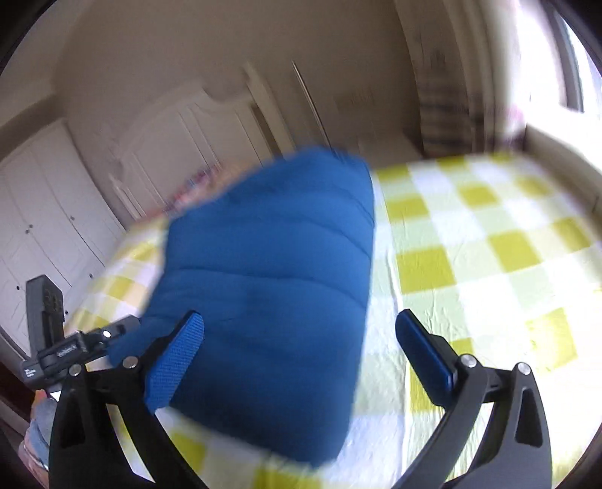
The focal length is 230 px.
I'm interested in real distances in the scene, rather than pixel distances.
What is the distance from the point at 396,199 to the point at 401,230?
69 mm

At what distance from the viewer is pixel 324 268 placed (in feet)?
0.49

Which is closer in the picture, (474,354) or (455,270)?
(474,354)

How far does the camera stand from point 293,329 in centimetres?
12.3

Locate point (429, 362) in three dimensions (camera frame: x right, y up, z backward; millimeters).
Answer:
(48, -43, -71)

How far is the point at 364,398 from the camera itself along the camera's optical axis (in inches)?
5.79

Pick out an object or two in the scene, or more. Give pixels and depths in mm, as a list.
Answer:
- checked sheet (488, 245): 193 mm
- white headboard (181, 139): 1097 mm
- jacket (271, 286): 140 mm

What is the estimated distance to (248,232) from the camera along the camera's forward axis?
6.97 inches

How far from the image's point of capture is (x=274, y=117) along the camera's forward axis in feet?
3.12

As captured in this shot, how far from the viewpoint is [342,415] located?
10.1cm

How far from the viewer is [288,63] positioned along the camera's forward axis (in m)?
0.80

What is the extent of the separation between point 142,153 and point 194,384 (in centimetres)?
161.8

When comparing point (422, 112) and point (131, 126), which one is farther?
point (131, 126)

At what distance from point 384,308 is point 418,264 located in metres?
0.06

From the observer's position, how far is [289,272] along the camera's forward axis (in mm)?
146

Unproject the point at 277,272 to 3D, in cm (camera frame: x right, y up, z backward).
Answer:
(-1.5, -1.5, -14.7)

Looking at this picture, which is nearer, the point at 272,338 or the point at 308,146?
the point at 272,338

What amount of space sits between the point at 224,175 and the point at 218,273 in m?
1.03
